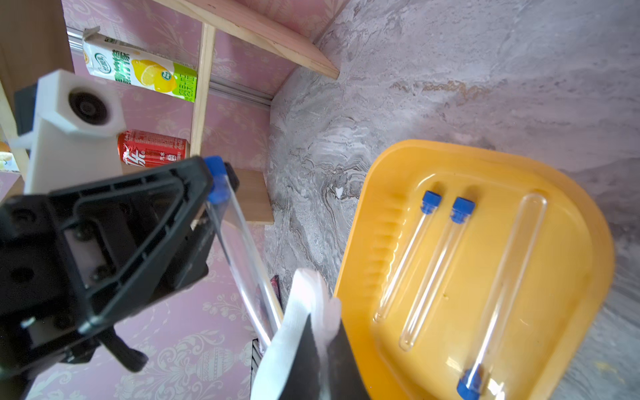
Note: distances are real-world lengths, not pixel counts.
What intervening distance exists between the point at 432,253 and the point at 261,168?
62.1 cm

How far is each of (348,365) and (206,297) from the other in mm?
703

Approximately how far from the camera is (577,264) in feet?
0.467

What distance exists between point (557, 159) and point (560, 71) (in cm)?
5.9

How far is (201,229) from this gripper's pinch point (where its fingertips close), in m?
0.084

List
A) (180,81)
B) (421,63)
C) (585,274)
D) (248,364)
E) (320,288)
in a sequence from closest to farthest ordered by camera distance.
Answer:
1. (320,288)
2. (585,274)
3. (421,63)
4. (180,81)
5. (248,364)

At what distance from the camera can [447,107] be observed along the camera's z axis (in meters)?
0.230

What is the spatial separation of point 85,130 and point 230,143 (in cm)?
60.3

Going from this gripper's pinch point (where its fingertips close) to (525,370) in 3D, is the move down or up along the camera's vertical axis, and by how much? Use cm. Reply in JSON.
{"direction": "down", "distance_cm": 6.5}

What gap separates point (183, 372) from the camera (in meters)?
0.605

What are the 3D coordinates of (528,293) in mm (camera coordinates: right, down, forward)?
(150, 65, 162)

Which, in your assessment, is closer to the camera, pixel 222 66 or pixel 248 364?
pixel 222 66

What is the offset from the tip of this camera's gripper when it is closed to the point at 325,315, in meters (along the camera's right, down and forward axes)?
(0.001, -0.011, -0.014)

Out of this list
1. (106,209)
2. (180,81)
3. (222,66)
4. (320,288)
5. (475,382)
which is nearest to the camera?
(320,288)

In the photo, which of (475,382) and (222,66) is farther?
(222,66)

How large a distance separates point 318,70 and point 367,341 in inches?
15.27

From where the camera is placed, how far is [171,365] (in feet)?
1.942

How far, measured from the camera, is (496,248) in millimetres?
180

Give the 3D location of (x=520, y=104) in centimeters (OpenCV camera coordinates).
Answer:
(16.0, -6.8, 17.9)

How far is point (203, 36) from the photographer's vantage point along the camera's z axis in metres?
0.309

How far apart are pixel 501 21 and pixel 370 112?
159 mm

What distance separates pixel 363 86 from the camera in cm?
34.3

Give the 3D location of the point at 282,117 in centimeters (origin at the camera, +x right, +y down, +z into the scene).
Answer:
(-10.4, -20.5, 62.8)

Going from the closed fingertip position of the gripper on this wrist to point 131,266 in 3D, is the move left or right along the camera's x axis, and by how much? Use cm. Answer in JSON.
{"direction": "left", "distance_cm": 8.9}

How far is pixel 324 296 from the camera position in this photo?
0.088m

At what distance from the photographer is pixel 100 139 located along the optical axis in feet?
0.488

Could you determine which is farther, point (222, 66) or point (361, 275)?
point (222, 66)
